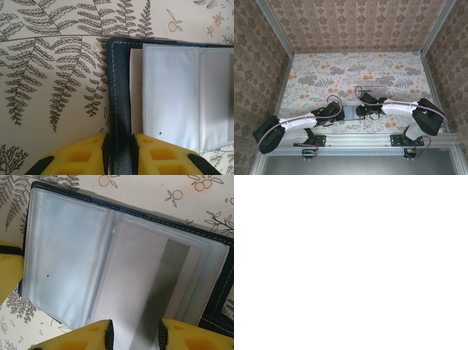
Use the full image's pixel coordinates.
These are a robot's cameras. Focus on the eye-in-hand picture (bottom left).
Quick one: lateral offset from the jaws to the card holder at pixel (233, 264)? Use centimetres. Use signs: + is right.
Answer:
5.1
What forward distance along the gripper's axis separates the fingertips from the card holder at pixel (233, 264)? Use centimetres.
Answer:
1.4
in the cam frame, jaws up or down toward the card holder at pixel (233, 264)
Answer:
up
